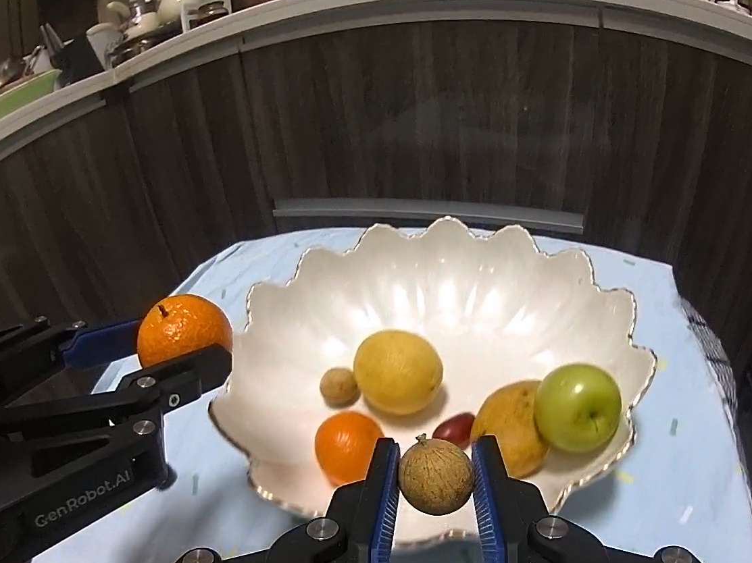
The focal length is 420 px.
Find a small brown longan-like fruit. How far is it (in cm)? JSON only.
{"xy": [434, 467], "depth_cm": 10.4}
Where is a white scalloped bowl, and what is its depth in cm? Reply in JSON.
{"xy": [505, 312], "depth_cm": 34.0}
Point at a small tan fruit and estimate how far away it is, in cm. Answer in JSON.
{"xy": [340, 391], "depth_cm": 27.7}
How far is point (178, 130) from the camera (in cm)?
66.2
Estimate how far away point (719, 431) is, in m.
0.239
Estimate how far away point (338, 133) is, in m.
0.621
